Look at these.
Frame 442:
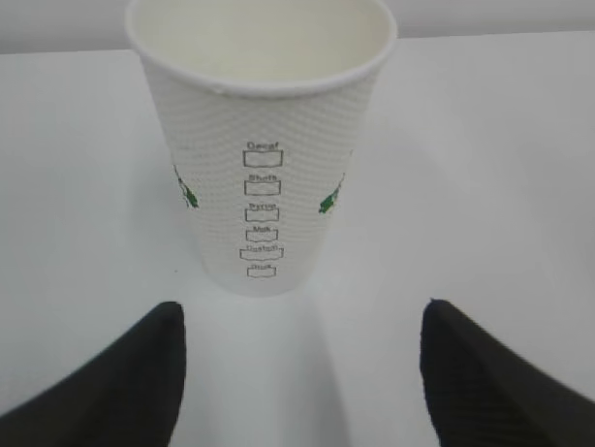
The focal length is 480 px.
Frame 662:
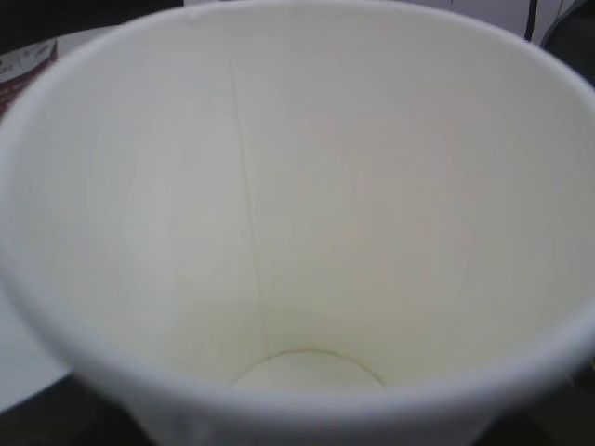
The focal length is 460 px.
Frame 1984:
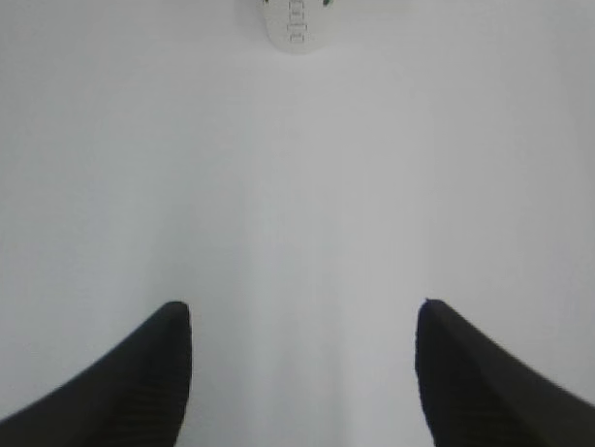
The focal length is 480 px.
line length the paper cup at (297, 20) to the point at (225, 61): 8.1 cm.
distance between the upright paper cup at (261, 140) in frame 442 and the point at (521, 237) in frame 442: 17.3 cm.
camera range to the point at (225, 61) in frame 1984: 44.1 cm.
